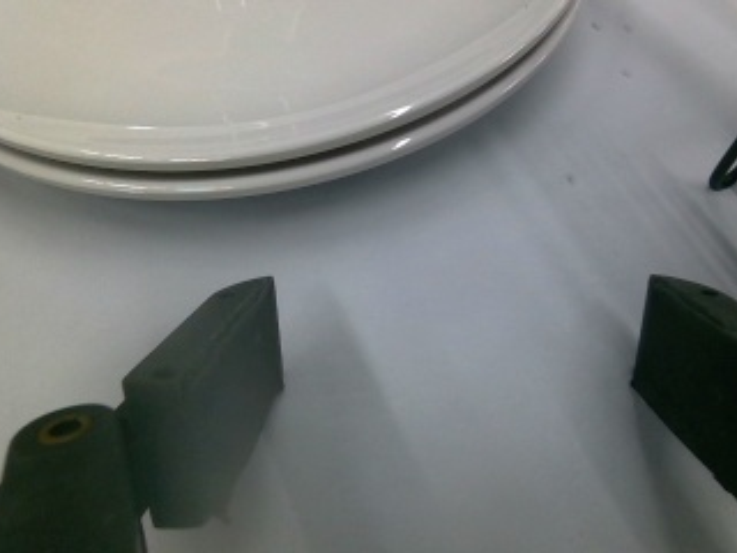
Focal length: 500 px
Find the distance between the point at 625,365 and the camera.
approximately 10 centimeters
Is it the point at 438,528 or the point at 514,293 that's farther from the camera?
the point at 514,293
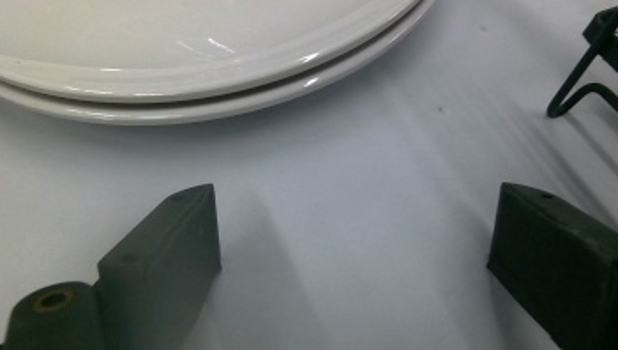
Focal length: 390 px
Find the distance between the point at 414,198 and the camera.
approximately 11 centimeters
